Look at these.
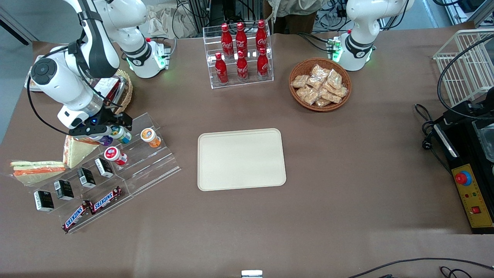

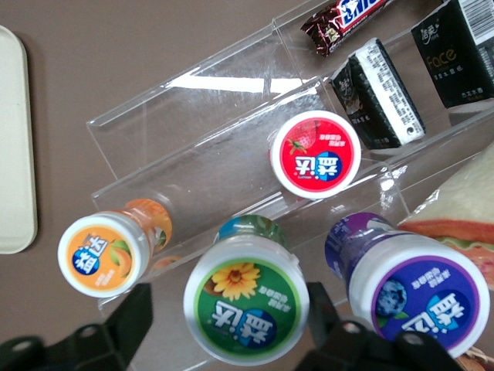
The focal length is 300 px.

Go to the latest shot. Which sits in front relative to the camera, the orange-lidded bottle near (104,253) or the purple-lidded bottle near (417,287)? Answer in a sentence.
Of the orange-lidded bottle near (104,253) and the purple-lidded bottle near (417,287), the lower depth value goes to the purple-lidded bottle.
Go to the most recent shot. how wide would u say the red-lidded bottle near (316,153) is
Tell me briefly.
The red-lidded bottle near (316,153) is roughly 5.5 cm across.
